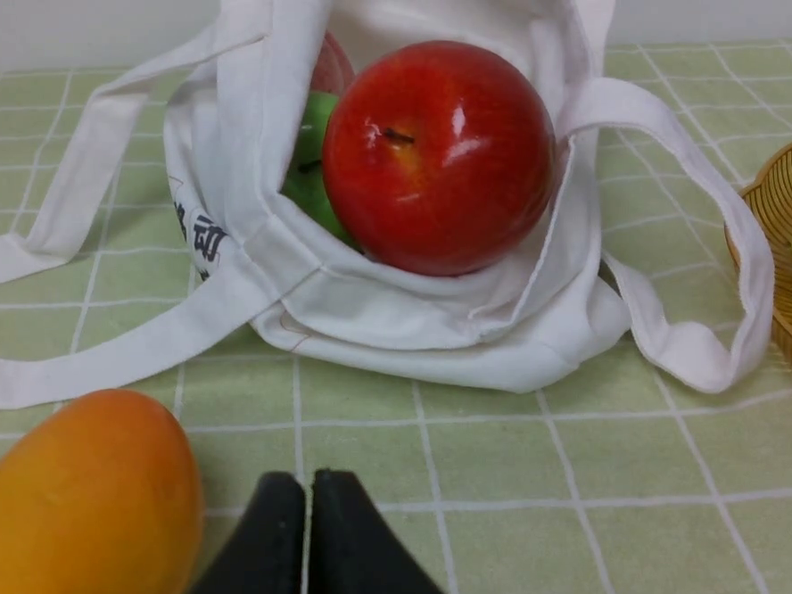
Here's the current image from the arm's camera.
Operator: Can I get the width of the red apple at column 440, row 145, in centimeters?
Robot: 7.7
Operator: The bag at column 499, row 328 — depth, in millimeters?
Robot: 281
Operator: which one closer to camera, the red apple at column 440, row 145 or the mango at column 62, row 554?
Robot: mango
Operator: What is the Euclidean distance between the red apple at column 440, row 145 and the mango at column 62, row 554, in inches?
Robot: 6.6
